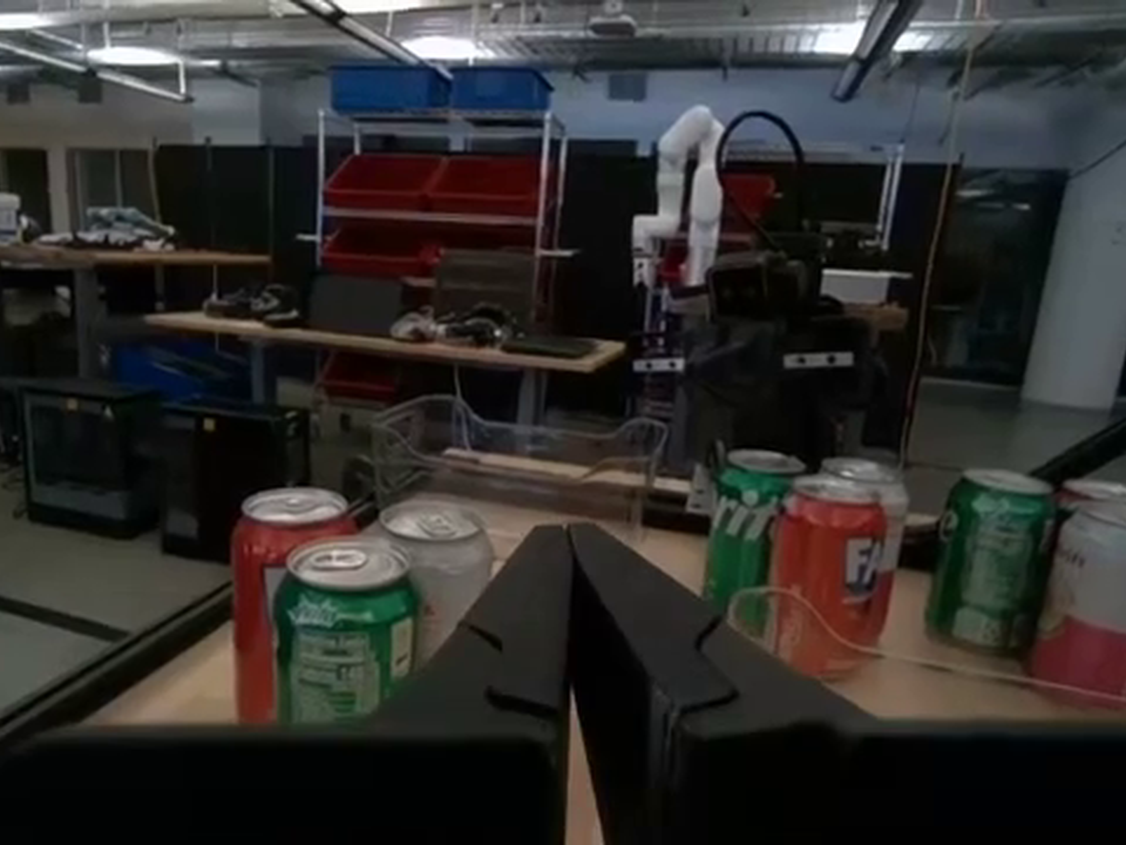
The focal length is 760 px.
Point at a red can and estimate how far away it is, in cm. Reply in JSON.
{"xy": [829, 529], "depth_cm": 46.5}
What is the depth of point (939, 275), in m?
4.376
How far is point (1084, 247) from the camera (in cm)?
418.6
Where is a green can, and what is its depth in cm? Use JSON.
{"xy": [346, 597], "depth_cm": 30.5}
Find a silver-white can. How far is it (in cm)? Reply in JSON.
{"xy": [432, 529], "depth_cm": 38.0}
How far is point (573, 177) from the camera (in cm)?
386.8
